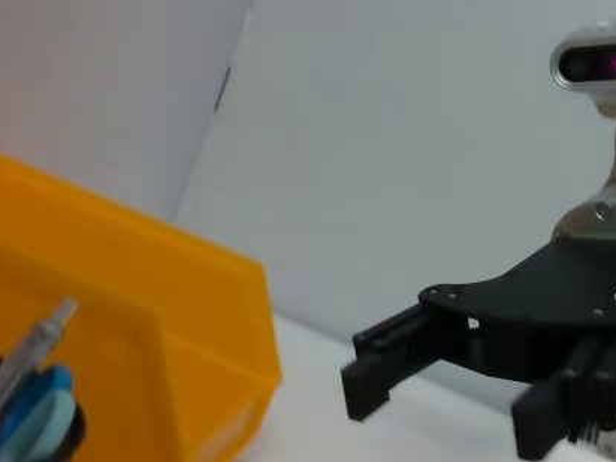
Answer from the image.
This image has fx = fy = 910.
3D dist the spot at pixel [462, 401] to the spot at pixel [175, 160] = 33.6 centimeters.
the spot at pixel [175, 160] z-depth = 83.6 centimeters.
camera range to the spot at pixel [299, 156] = 84.5 centimeters.
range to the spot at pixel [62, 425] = 30.1 centimeters.
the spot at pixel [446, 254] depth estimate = 81.6 centimeters.
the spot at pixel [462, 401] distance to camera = 79.8 centimeters.
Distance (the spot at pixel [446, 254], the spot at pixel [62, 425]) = 55.6 centimeters.
